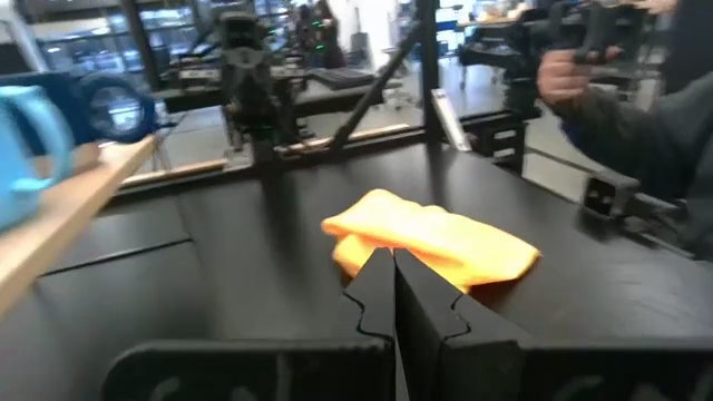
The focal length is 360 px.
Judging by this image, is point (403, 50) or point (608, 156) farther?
point (403, 50)

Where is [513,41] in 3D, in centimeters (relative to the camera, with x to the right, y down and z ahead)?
(34.2, -36.1, 79.7)

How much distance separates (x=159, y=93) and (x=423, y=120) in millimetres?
808

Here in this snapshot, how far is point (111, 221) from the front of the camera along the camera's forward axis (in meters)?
0.575

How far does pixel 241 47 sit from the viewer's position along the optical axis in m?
0.518

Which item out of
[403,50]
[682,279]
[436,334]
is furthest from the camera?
[403,50]

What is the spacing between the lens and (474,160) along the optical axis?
618 mm

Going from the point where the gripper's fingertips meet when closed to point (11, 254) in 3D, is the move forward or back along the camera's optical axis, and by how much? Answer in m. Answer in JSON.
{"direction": "forward", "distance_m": 0.079}

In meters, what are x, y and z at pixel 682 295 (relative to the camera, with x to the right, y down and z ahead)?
(0.265, 0.075, 0.292)

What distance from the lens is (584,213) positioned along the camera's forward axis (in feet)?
1.385

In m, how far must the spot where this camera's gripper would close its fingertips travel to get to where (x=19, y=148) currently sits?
0.255

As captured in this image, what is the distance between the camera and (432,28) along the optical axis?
692 millimetres

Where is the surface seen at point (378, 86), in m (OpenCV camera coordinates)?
(0.038, -0.238, 0.728)

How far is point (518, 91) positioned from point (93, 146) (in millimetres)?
809

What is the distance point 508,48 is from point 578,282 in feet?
2.202

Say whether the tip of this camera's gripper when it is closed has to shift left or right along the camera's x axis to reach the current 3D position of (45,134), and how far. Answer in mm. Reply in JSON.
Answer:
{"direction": "left", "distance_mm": 189}

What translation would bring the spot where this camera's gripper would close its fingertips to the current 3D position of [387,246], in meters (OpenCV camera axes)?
(0.017, 0.023, 0.244)

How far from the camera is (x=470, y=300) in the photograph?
0.072 meters

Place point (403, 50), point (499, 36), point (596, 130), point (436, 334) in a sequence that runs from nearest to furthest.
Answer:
point (436, 334)
point (596, 130)
point (403, 50)
point (499, 36)

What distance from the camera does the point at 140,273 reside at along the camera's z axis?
0.426 m

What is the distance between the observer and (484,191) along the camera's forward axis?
511 millimetres

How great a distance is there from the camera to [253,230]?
0.489 metres

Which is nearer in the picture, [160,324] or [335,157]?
[160,324]

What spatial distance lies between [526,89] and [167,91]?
38.75 inches

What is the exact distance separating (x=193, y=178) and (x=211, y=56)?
269 mm

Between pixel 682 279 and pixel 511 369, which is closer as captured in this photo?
pixel 511 369

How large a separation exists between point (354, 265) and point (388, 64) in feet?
1.628
